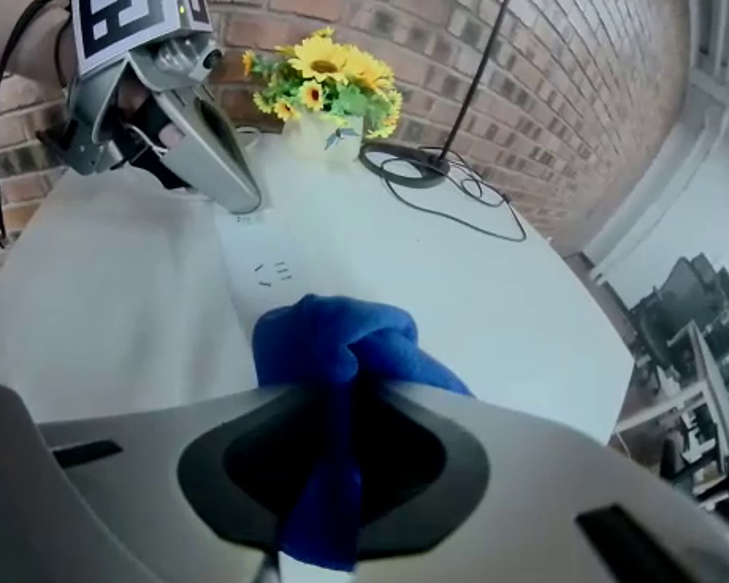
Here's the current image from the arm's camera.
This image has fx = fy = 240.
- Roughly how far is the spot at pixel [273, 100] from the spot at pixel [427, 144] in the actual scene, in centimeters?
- 37 cm
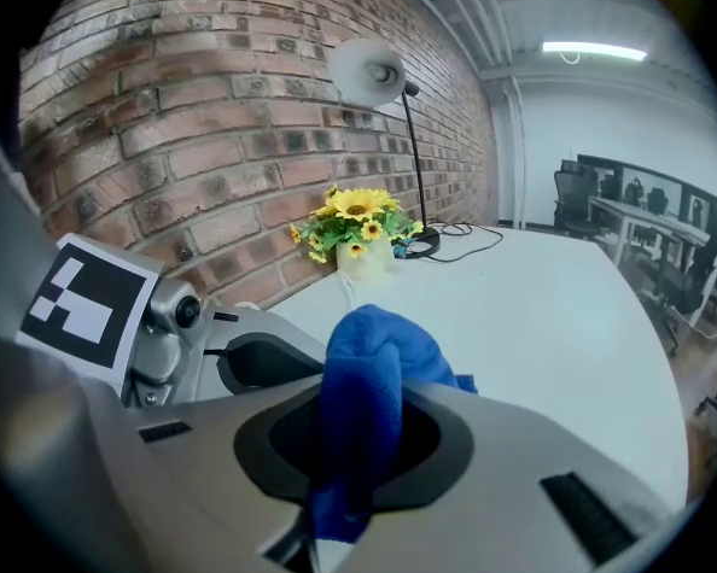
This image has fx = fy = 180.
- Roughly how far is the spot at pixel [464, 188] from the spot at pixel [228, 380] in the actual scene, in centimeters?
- 139 cm
